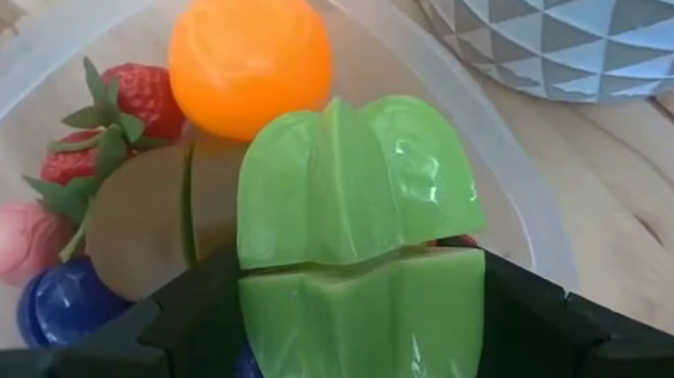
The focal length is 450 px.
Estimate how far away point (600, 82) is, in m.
0.139
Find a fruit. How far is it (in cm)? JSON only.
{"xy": [250, 49], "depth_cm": 12.6}
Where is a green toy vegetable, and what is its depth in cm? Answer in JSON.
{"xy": [362, 300], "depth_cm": 8.1}
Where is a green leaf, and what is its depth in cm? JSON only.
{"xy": [85, 119], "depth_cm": 14.3}
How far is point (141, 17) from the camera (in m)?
0.191
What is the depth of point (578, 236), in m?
0.160
